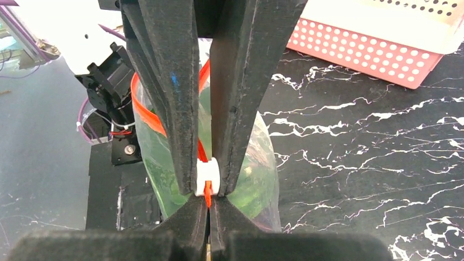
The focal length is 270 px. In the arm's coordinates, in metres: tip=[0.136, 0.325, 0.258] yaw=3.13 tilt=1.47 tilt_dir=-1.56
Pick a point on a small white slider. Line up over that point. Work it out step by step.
Small white slider: at (207, 172)
Going straight down, the gripper lands at: (198, 182)
Gap right in the picture: about 0.012 m
Gap up in the picture: about -0.016 m (as if seen from straight overhead; perspective puts the point's pixel above the landing spot)
Picture right, in the arm's axes = (cos(yaw), sin(yaw)) = (cos(3.13), sin(3.13)) = (-1.000, 0.012)
Picture up, in the arm's axes = (-sin(yaw), cos(yaw)) = (-0.012, -1.000)
Move = gap right * picture right + gap up * picture up = 0.012 * (-1.000, 0.012) + (-0.016) * (-0.012, -1.000) = (-0.012, 0.016) m
Target = tip + move = (0.136, 0.325) + (-0.012, 0.016) = (0.124, 0.341) m
Distance to move = sqrt((-0.012)^2 + 0.016^2) = 0.02000 m
Lined up before moving (within 0.02 m)? 0.02000 >= 0.02, so no
